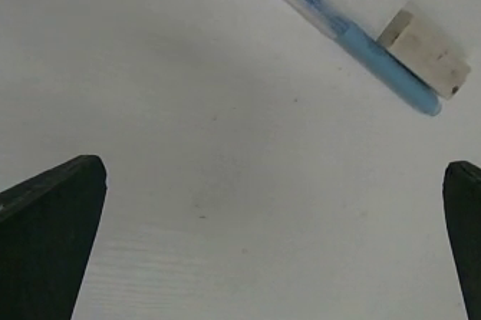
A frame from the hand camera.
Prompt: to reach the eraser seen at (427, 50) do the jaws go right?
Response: Yes.

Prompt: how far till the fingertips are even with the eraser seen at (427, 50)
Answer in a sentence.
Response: For the fingertips to be even with the eraser seen at (427, 50), the arm must advance 0.109 m.

